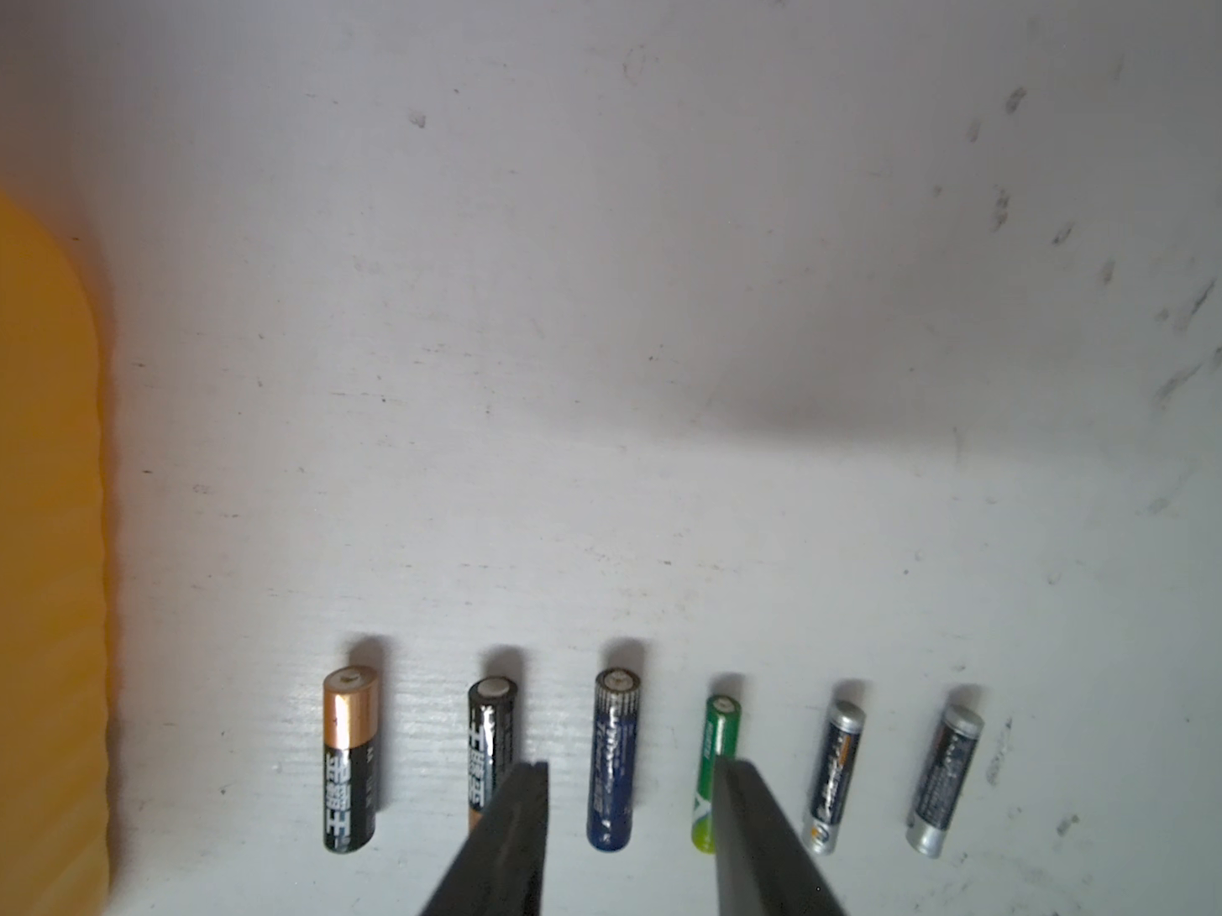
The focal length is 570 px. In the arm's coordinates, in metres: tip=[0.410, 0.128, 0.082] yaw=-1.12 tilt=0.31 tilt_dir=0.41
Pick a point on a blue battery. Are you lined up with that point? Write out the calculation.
Blue battery: at (616, 684)
Going straight down, the gripper lands at: (622, 619)
Error right in the picture ≈ -0.002 m
Error up in the picture ≈ -0.014 m
Picture right, in the arm's axes = (cos(yaw), sin(yaw)) = (cos(-1.12), sin(-1.12)) = (0.436, -0.900)
Picture up, in the arm's axes = (-sin(yaw), cos(yaw)) = (0.900, 0.436)
Move = error right × picture right + error up × picture up = -0.002 × (0.436, -0.900) + (-0.014) × (0.900, 0.436) = (-0.013, -0.004) m
Goal = tip + move = (0.410, 0.128) + (-0.013, -0.004) = (0.397, 0.124) m
Distance to move = √((-0.013)² + (-0.004)²) = 0.014 m
Lined up (within 0.02 m)? 0.014 < 0.02, so yes
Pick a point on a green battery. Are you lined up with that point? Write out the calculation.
Green battery: at (721, 722)
Going straight down, the gripper lands at: (622, 619)
Error right in the picture ≈ 0.028 m
Error up in the picture ≈ -0.026 m
Picture right, in the arm's axes = (cos(yaw), sin(yaw)) = (cos(-1.12), sin(-1.12)) = (0.436, -0.900)
Picture up, in the arm's axes = (-sin(yaw), cos(yaw)) = (0.900, 0.436)
Move = error right × picture right + error up × picture up = 0.028 × (0.436, -0.900) + (-0.026) × (0.900, 0.436) = (-0.011, -0.037) m
Goal = tip + move = (0.410, 0.128) + (-0.011, -0.037) = (0.399, 0.091) m
Distance to move = √((-0.011)² + (-0.037)²) = 0.039 m
Lined up (within 0.02 m)? 0.039 ≥ 0.02, so no
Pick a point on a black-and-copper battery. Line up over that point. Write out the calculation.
Black-and-copper battery: at (352, 684)
Going straight down, the gripper lands at: (622, 619)
Error right in the picture ≈ -0.075 m
Error up in the picture ≈ -0.015 m
Picture right, in the arm's axes = (cos(yaw), sin(yaw)) = (cos(-1.12), sin(-1.12)) = (0.436, -0.900)
Picture up, in the arm's axes = (-sin(yaw), cos(yaw)) = (0.900, 0.436)
Move = error right × picture right + error up × picture up = -0.075 × (0.436, -0.900) + (-0.015) × (0.900, 0.436) = (-0.046, 0.061) m
Goal = tip + move = (0.410, 0.128) + (-0.046, 0.061) = (0.364, 0.189) m
Distance to move = √((-0.046)² + 0.061²) = 0.076 m
Lined up before moving (within 0.02 m)? 0.076 ≥ 0.02, so no
